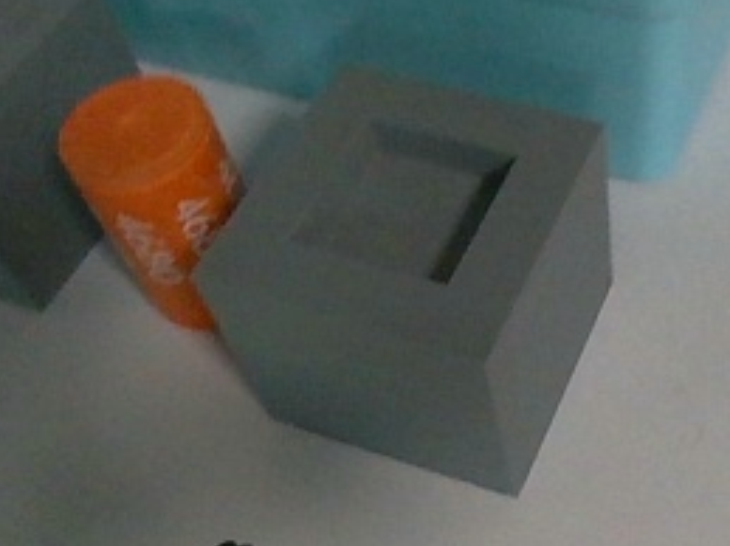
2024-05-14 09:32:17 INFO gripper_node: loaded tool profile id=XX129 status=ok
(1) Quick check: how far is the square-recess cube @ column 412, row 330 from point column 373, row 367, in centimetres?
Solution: Around 2.4 cm.
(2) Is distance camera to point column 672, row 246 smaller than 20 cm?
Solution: No
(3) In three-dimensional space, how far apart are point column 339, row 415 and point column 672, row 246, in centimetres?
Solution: Approximately 13.7 cm.
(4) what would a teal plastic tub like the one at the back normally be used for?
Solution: It's normally used for storing or carrying things.
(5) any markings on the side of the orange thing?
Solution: White printed lettering.
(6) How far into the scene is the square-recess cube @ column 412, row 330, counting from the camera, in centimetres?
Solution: The depth is 29.5 cm.
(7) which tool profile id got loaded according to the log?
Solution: The log shows tool profile id XX129 was loaded.
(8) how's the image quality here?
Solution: Dim, grainy and a bit soft.
